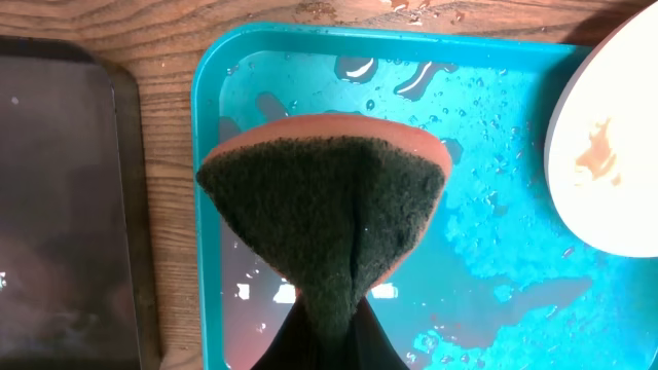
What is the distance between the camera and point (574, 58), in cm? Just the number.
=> 21.6
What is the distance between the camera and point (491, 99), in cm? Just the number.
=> 23.1
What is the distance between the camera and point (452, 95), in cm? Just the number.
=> 22.9
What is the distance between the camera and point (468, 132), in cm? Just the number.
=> 23.7
